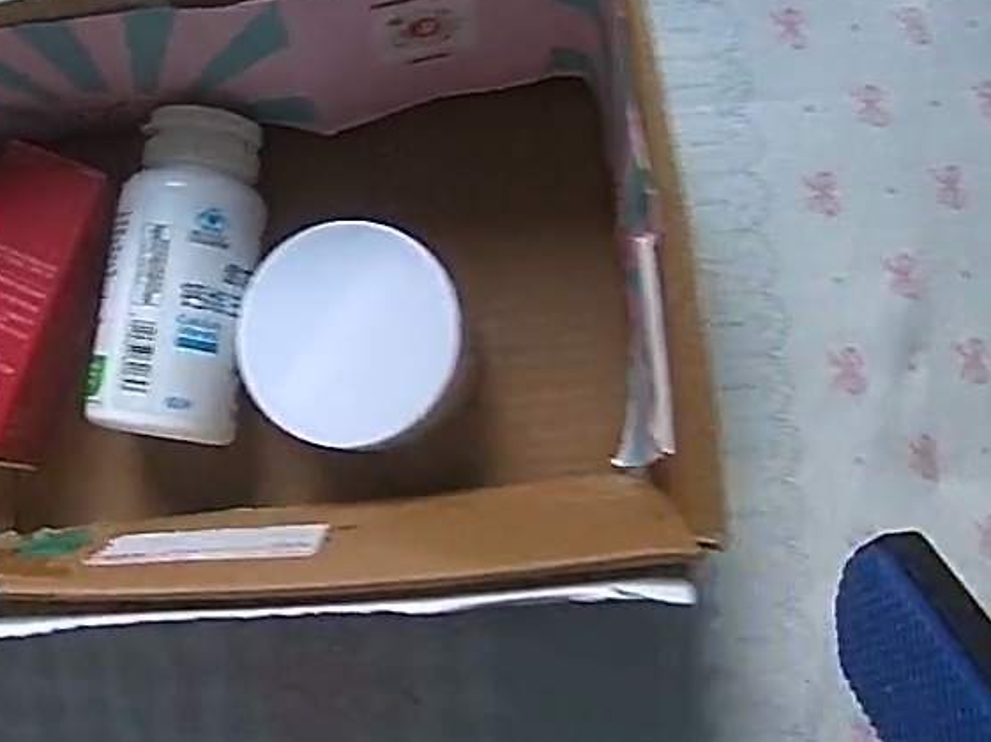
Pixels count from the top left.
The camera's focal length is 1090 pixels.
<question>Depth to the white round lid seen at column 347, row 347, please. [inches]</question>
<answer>12.6 inches</answer>
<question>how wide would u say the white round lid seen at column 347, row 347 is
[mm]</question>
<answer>68 millimetres</answer>
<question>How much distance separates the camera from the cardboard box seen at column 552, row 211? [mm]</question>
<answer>358 millimetres</answer>
